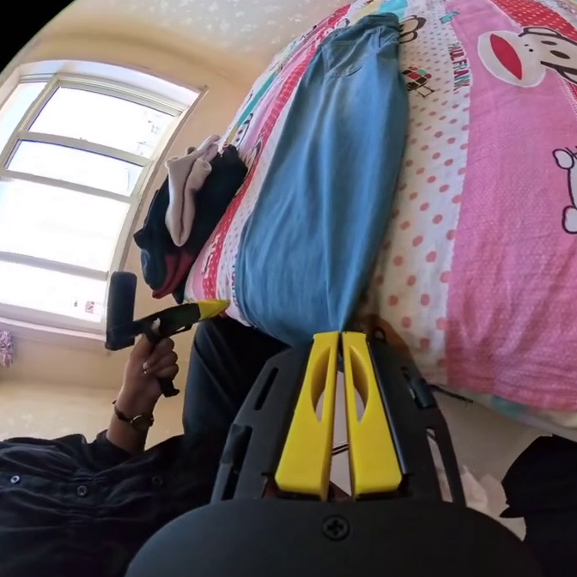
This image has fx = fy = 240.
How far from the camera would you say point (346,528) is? 3.3 cm
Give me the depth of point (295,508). 3.9 cm
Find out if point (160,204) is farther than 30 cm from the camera yes
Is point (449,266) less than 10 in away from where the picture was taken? yes
